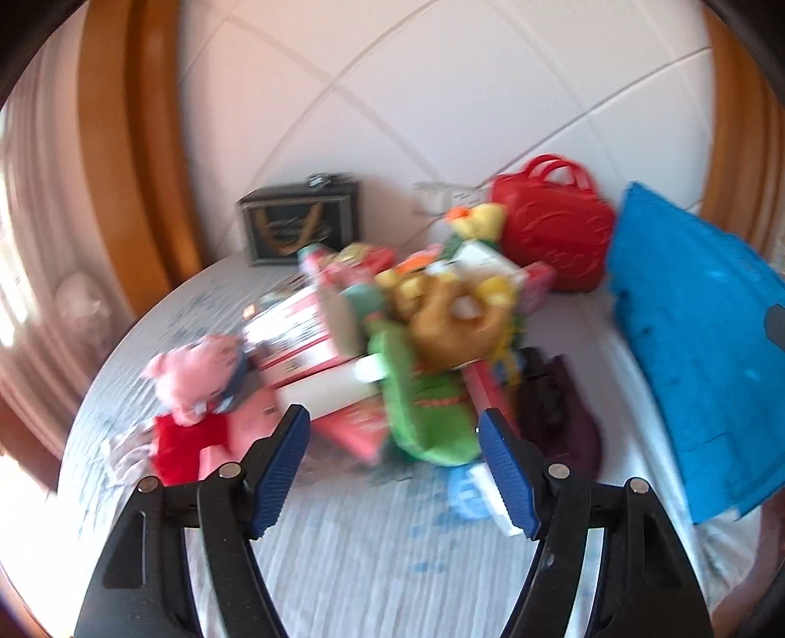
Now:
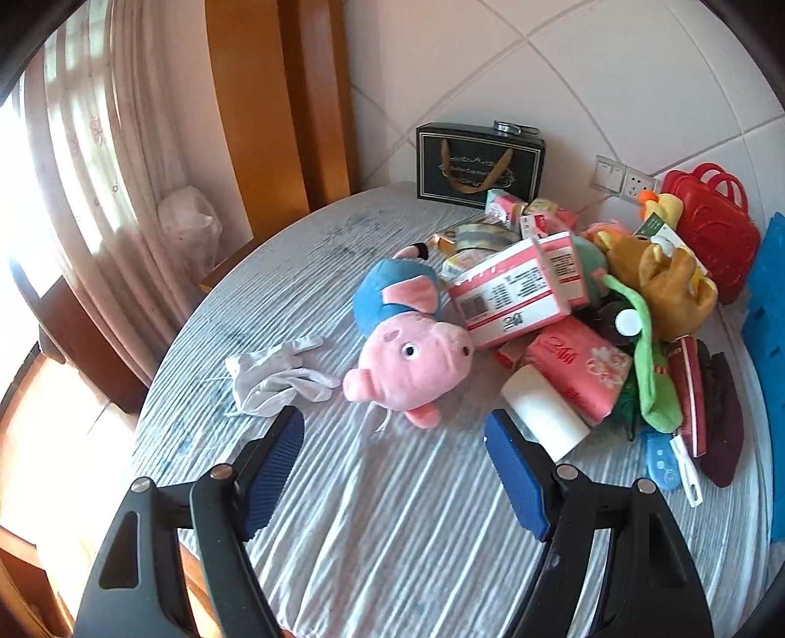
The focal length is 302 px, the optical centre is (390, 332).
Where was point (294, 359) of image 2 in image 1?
[143, 437]
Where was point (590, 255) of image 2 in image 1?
[364, 302]
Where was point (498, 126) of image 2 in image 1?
[311, 181]
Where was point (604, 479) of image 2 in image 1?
[393, 515]
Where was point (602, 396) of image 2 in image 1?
[365, 441]
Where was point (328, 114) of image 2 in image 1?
[170, 198]
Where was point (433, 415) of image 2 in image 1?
hidden
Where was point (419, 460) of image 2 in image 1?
hidden
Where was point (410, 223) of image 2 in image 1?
[237, 296]
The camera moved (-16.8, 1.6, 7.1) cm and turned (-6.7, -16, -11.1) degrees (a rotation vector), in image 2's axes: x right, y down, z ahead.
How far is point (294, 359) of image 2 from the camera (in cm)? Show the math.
Same point in image 1: (143, 437)
Lens distortion: too large to triangulate
Estimated depth ≈ 34.6 cm
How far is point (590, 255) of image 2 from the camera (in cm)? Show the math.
Same point in image 1: (364, 302)
Lens distortion: too large to triangulate
Estimated depth ≈ 31.7 cm
